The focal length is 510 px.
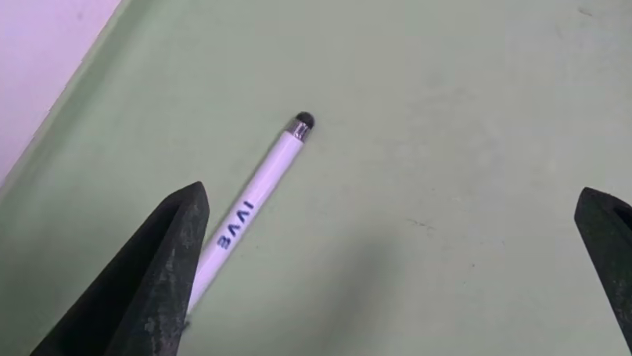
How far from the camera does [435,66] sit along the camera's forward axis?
0.208 meters

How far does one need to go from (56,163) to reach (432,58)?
0.158m

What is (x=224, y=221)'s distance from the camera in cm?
20.1

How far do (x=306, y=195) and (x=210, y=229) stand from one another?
0.041 meters

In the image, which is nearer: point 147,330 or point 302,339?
point 147,330

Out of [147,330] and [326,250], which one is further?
[326,250]

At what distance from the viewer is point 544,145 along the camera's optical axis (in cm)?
20.4

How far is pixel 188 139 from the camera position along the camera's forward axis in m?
0.210

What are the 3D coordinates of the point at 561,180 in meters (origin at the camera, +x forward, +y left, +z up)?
(0.203, -0.102, -0.001)

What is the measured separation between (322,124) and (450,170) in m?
0.056

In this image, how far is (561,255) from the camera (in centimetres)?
20.0

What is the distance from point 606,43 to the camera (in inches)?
8.12

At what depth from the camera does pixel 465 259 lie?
7.94 inches

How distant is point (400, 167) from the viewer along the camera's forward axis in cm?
20.6

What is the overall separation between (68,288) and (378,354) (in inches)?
5.06

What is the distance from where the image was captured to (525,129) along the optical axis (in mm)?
205

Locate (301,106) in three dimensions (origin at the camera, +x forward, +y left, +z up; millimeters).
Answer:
(209, 5, 28)

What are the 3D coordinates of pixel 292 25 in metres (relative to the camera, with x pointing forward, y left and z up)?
(0.212, 0.009, 0.061)

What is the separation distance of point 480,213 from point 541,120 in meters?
0.046

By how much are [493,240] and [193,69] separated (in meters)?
0.141
